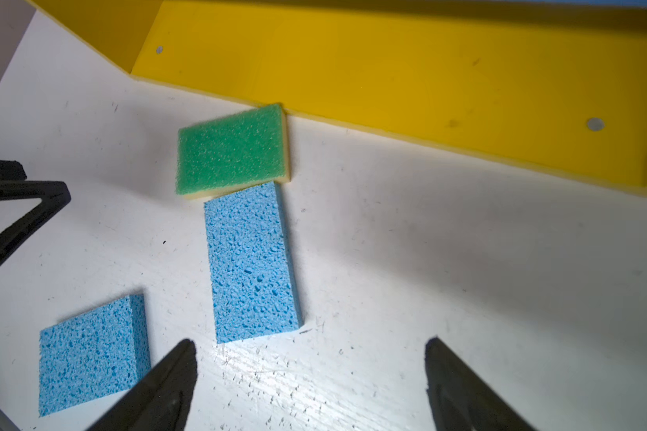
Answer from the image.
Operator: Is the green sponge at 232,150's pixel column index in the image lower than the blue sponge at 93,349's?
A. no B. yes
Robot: A.
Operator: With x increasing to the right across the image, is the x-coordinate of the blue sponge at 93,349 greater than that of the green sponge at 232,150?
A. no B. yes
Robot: A.
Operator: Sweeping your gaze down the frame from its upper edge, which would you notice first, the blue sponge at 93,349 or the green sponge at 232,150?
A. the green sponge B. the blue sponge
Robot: A.
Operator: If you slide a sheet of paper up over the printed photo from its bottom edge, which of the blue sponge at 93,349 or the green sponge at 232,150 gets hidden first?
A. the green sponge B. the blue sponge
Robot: B.
